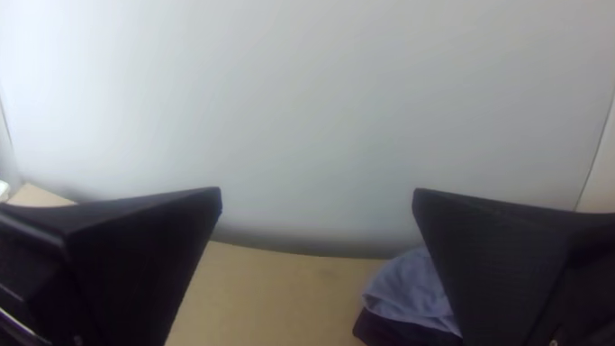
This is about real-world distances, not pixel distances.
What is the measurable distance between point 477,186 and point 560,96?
0.251 meters

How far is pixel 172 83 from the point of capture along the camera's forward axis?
0.532 metres

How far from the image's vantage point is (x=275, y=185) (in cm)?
60.9

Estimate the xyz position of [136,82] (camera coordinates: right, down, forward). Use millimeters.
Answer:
(-354, -170, 545)

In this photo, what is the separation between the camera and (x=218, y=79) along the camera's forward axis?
513 mm

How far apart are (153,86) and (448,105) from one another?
1.825 feet

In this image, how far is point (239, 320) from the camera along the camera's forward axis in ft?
1.400

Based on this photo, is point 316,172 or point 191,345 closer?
point 191,345

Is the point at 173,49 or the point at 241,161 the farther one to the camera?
the point at 241,161

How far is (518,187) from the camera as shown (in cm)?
55.0

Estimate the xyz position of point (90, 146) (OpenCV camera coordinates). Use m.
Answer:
(-0.565, -0.042, 0.661)

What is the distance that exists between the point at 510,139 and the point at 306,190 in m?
0.411

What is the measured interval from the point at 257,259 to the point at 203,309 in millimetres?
139

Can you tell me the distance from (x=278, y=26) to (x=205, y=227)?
0.429 m

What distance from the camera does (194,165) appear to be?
61.8cm

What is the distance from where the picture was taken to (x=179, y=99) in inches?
21.54

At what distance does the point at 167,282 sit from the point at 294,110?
1.528 feet

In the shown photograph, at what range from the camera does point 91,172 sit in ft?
2.321

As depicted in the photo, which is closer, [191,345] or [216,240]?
[191,345]

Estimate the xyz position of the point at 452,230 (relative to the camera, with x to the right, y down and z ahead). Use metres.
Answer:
(0.042, 0.018, 0.083)

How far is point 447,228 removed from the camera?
3.34 inches
